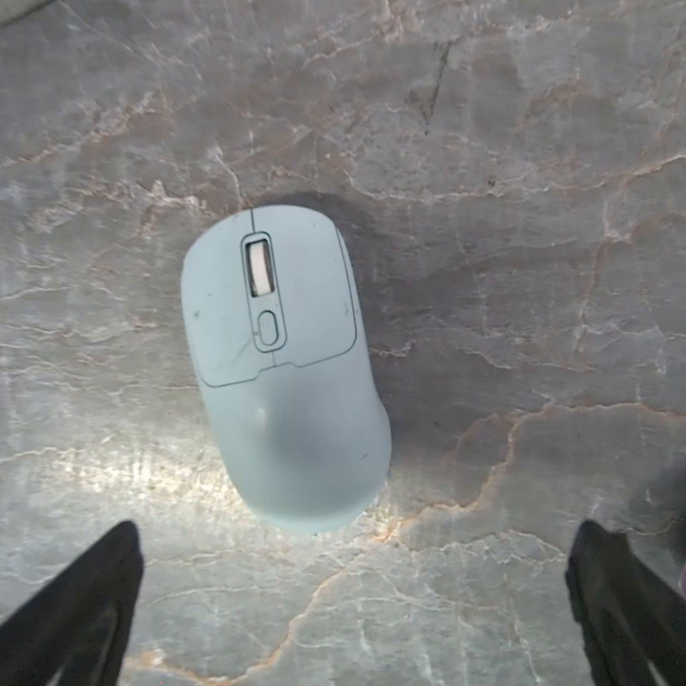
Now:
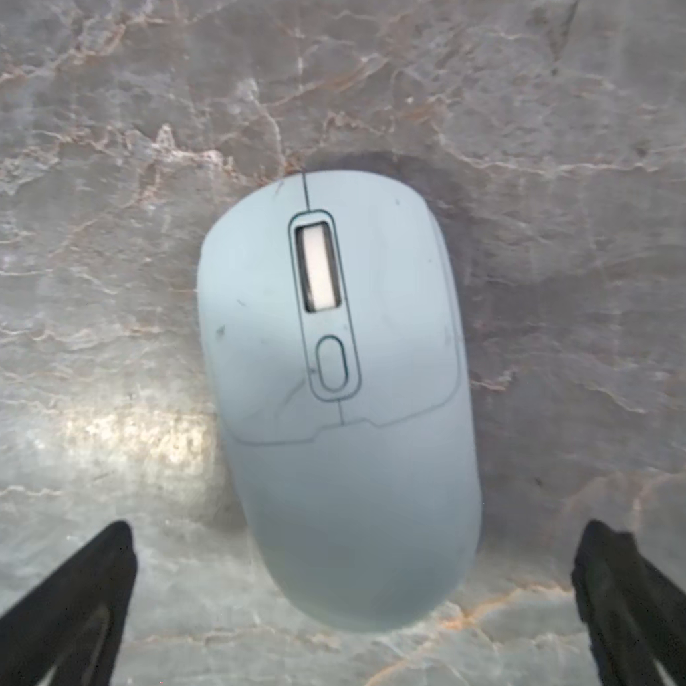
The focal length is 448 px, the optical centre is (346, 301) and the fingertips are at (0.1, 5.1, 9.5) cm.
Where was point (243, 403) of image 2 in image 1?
[211, 359]
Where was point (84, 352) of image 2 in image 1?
[101, 344]
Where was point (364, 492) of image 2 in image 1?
[292, 416]
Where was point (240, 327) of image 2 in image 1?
[209, 310]
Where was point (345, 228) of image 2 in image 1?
[278, 242]
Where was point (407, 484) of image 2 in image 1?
[321, 409]
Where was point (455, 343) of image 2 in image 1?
[353, 313]
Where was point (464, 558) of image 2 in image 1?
[375, 467]
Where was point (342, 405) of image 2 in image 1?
[274, 354]
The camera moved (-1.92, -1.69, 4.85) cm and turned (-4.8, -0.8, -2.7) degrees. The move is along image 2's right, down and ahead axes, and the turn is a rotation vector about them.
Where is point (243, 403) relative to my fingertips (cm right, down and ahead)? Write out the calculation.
Match in image 1: (211, 359)
Lens distortion: small
With the camera's turn undone = (211, 359) rotated by (4.8, 0.8, 2.7) degrees = (217, 315)
Shift in y = 315 - 403 = -88 px
Pixels from centre = 315 - 301 = 14 px
Depth = (focal length * move down - pixels from centre * move ahead) / shift = (448 * (-1.69) - 14 * 4.85) / (-88) = (-757.12 - 67.9) / (-88) = -825.02 / (-88) = 9.4 cm
Right of the camera = (x - centre x) * depth / focal length = (243 - 346) * 9.4 / 448 = -2.2 cm
Down from the camera = (y - centre y) * depth / focal length = (403 - 301) * 9.4 / 448 = 2.1 cm
Offset = (right, down, depth) - fingertips = (-2.2, 2.1, 9.4) - (0.1, 5.1, 9.5) = (-2.3, -3.0, -0.1) cm
Would closing now pinch that exact spot? no
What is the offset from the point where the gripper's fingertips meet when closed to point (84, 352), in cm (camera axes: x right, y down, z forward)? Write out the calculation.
Match in image 1: (101, 344)
Lens distortion: small
With the camera's turn undone = (101, 344) rotated by (4.8, 0.8, 2.7) degrees = (109, 295)
Shift in y = 295 - 352 = -57 px
Pixels from centre = 295 - 301 = -6 px
Depth = (focal length * move down - pixels from centre * move ahead) / shift = (448 * (-1.69) - (-6) * 4.85) / (-57) = (-757.12 - (-29.1)) / (-57) = -728.02 / (-57) = 12.8 cm
Right of the camera = (x - centre x) * depth / focal length = (84 - 346) * 12.8 / 448 = -7.5 cm
Down from the camera = (y - centre y) * depth / focal length = (352 - 301) * 12.8 / 448 = 1.5 cm
Offset = (right, down, depth) - fingertips = (-7.5, 1.5, 12.8) - (0.1, 5.1, 9.5) = (-7.6, -3.6, 3.3) cm
Would closing now pinch that exact spot? no
